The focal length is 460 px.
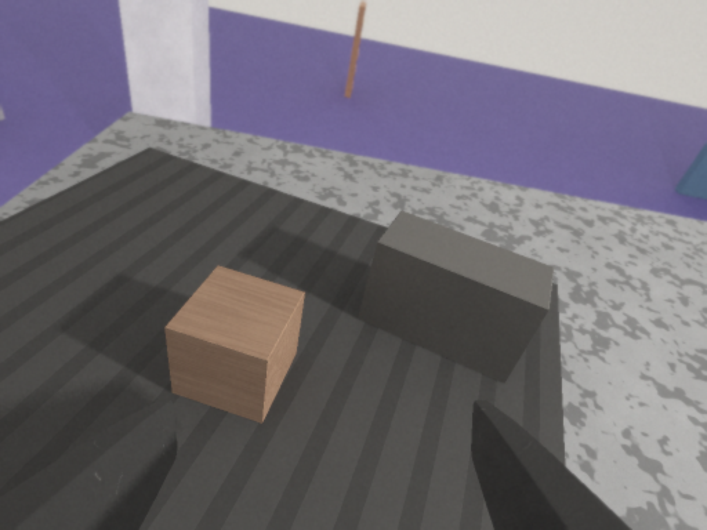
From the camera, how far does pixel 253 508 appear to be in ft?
0.538

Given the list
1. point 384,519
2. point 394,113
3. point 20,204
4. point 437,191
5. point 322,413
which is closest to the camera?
point 384,519

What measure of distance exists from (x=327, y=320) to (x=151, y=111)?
1.421 meters

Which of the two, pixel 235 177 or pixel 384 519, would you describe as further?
pixel 235 177

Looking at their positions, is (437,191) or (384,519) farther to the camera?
(437,191)

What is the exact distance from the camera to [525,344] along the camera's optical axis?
0.213 meters

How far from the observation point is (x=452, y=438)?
0.659 ft

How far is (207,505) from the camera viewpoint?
6.38 inches

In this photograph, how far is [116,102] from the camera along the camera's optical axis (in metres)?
2.171

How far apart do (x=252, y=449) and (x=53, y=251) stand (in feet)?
0.533

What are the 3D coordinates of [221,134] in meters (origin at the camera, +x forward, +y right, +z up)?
(0.402, -0.116, 0.115)

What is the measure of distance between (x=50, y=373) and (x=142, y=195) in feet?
0.485

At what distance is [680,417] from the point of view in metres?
0.234

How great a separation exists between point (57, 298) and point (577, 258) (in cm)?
33.5

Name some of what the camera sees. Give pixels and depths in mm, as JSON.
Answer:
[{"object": "cube", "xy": [234, 342], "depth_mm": 169}, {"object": "block", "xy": [456, 294], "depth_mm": 214}]

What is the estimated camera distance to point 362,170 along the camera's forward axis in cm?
39.4

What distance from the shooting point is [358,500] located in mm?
173

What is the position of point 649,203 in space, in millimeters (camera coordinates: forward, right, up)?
(2332, 1516, 314)
